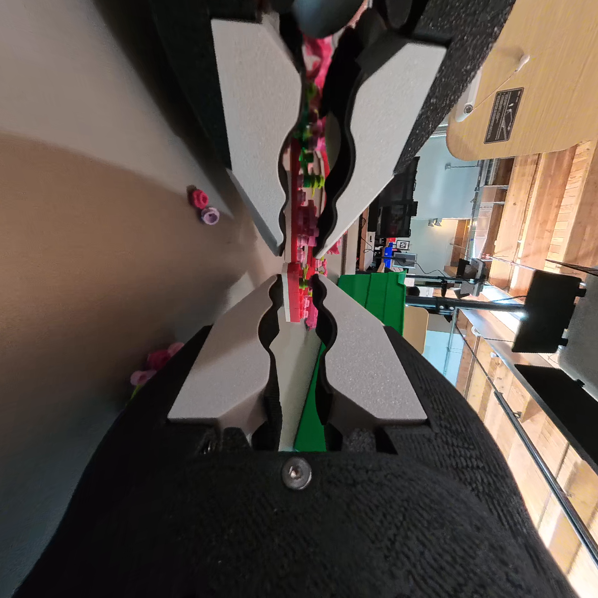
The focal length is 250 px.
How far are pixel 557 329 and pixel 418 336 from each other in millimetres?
1310

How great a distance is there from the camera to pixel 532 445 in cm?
361.7

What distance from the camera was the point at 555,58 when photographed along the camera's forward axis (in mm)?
364

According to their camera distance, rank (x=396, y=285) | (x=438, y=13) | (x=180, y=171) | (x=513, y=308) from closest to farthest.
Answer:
1. (x=438, y=13)
2. (x=180, y=171)
3. (x=396, y=285)
4. (x=513, y=308)

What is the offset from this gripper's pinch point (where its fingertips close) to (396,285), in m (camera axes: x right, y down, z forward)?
(0.145, -0.007, 0.219)

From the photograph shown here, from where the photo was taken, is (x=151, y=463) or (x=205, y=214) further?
(x=205, y=214)

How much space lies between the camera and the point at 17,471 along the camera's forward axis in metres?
0.062

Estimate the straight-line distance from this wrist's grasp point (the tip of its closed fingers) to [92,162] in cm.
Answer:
10.4

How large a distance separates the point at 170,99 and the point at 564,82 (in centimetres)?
58.9

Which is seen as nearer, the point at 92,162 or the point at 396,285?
the point at 92,162

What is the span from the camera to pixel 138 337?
0.088 meters

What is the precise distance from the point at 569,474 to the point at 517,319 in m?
1.983

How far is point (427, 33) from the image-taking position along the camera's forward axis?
7.0 centimetres

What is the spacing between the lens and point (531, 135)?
0.418 metres

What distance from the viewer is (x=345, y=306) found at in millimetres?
106

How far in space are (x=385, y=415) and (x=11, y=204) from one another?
0.331ft

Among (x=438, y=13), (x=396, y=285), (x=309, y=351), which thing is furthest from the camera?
(x=396, y=285)

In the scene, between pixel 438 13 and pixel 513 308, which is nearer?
pixel 438 13

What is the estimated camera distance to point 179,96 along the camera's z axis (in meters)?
0.094

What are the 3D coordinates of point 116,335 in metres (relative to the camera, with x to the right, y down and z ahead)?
(-0.059, 0.012, 0.081)

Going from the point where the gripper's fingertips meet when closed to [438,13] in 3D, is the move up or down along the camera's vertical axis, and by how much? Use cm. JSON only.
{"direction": "up", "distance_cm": 6.2}

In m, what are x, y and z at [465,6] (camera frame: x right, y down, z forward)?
(0.044, -0.077, 0.066)

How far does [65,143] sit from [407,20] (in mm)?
99

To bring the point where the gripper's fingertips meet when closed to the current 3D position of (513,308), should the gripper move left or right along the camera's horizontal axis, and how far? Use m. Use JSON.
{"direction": "right", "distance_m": 0.448}

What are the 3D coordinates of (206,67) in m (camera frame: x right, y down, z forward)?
(-0.026, -0.066, 0.071)

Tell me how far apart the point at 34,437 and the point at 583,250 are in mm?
5157

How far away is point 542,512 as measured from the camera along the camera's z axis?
3861mm
